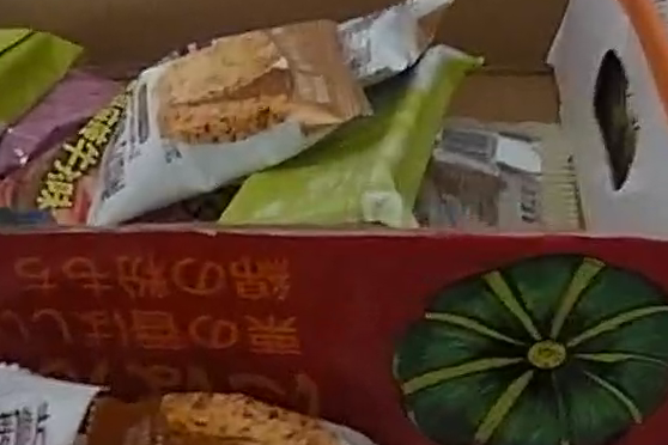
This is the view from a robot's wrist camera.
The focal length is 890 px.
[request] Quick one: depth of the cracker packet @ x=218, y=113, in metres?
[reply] Relative to the camera, the cracker packet @ x=218, y=113 sits at a depth of 0.221 m.
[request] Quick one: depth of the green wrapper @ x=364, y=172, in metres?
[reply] Relative to the camera, the green wrapper @ x=364, y=172 sits at a depth of 0.199 m.
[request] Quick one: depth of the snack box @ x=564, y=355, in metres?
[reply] Relative to the camera, the snack box @ x=564, y=355 sits at a depth of 0.175 m.
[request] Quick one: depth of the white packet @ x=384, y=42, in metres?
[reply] Relative to the camera, the white packet @ x=384, y=42 sits at a depth of 0.247 m.
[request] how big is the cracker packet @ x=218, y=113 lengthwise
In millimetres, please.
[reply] In the real world, the longest dimension of the cracker packet @ x=218, y=113 is about 71 mm.
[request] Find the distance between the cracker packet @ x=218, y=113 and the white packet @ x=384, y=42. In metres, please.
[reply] The cracker packet @ x=218, y=113 and the white packet @ x=384, y=42 sit about 0.056 m from each other.
